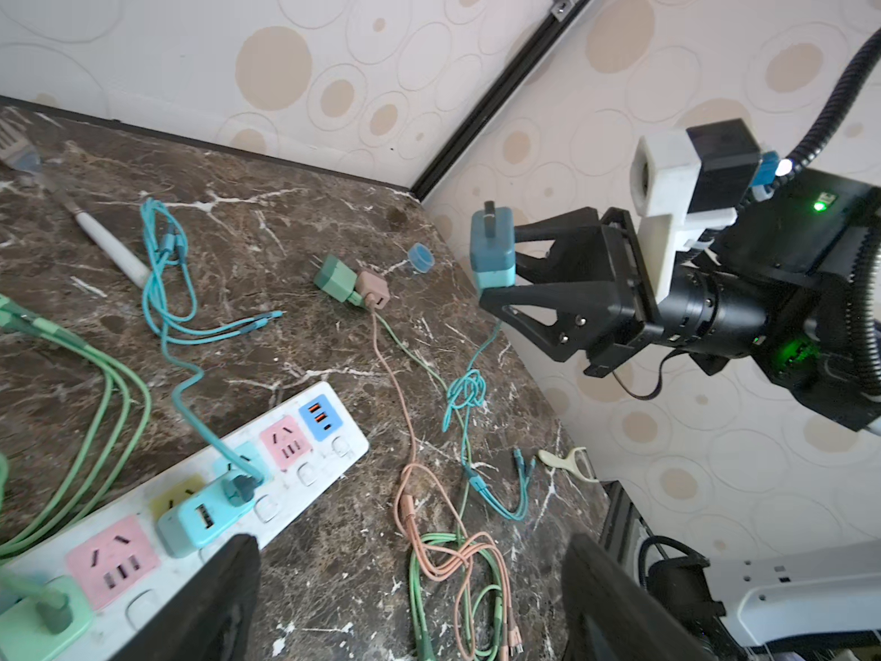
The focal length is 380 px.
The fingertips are 9.2 inches off the table.
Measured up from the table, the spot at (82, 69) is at 0.9 inches.
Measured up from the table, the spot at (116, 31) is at 2.7 inches.
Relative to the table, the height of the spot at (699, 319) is 11.8 inches.
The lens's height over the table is 12.5 inches.
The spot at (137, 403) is 0.0 inches above the table.
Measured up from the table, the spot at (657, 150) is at 13.1 inches.
